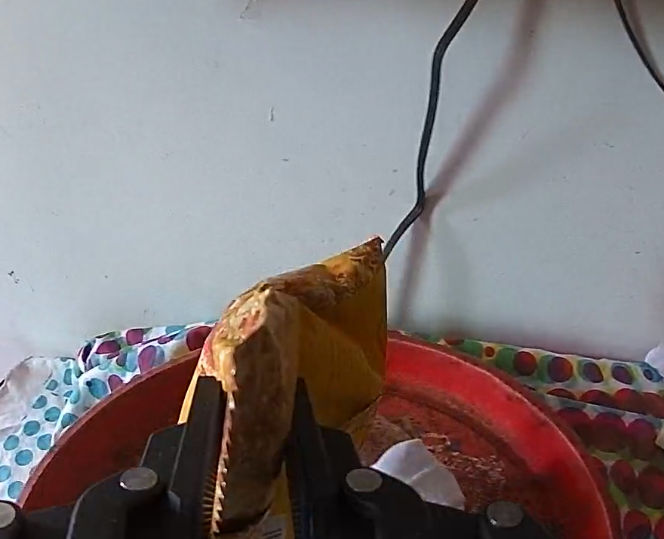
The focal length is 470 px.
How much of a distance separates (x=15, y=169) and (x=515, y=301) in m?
0.495

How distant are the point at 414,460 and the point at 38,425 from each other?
473 mm

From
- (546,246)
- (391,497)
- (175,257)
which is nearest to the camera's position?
(391,497)

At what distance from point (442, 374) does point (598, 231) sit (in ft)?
0.505

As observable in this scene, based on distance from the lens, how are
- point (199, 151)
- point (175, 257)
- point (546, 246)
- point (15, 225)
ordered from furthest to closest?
point (15, 225), point (175, 257), point (199, 151), point (546, 246)

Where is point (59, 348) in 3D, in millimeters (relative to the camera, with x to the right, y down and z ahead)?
(-363, 110, 544)

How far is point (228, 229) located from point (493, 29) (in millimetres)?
254

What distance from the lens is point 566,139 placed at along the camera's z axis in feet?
0.899

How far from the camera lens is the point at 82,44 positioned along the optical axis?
12.26 inches

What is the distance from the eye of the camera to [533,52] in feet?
0.824

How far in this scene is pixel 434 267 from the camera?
347 mm

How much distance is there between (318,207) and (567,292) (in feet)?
0.670

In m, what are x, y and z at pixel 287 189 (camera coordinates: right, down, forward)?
(-0.033, -0.060, 0.344)

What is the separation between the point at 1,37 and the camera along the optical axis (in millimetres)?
319

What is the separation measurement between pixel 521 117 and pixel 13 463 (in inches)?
23.44

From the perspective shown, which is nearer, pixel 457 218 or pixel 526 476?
pixel 526 476

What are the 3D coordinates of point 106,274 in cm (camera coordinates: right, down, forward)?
(-23.1, 0.6, 44.0)

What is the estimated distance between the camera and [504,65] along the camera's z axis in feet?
0.856

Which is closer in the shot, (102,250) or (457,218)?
(457,218)

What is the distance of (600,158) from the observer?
10.75 inches

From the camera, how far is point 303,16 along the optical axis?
273 millimetres

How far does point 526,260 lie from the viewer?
325mm

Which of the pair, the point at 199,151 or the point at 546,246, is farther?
the point at 199,151
